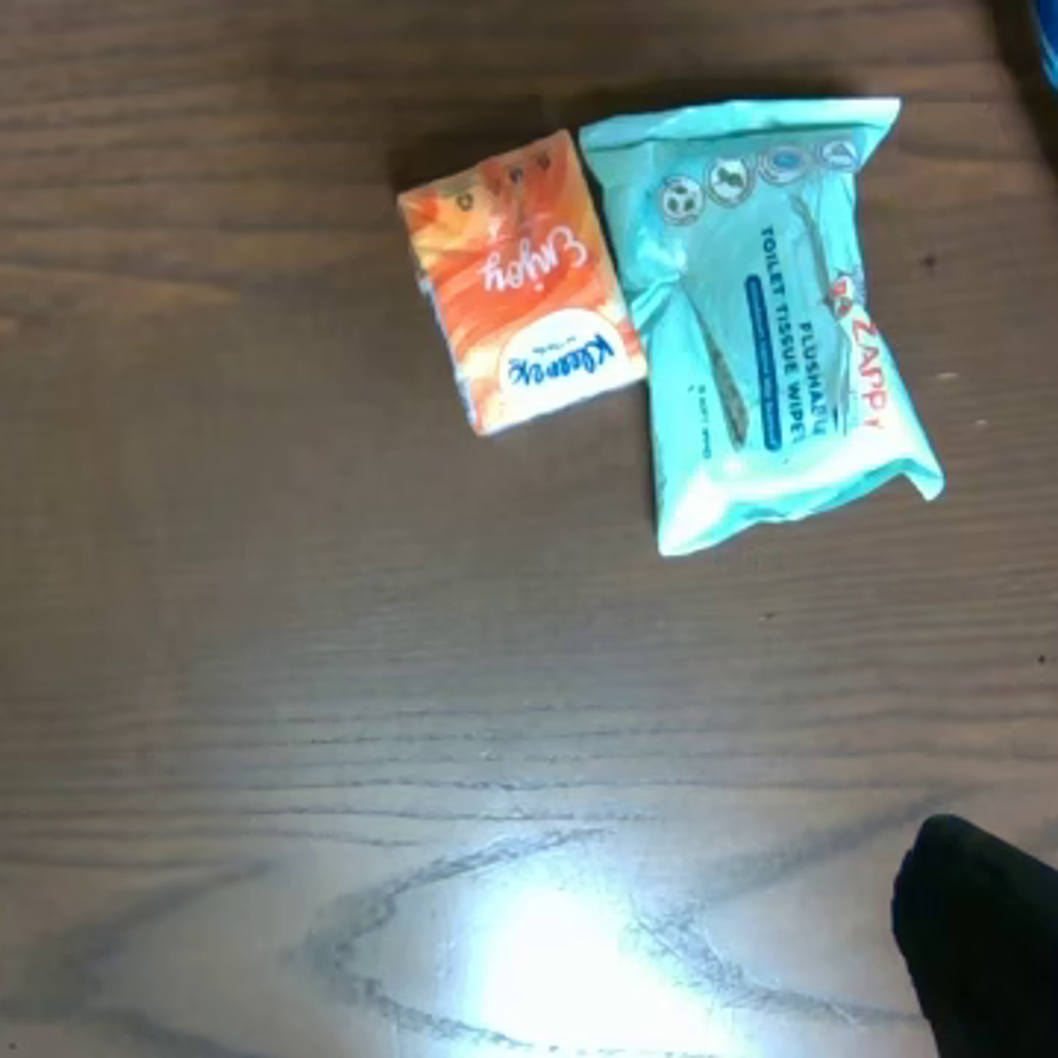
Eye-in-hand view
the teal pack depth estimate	25.8 centimeters
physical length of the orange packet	7.3 centimeters
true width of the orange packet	5.0 centimeters
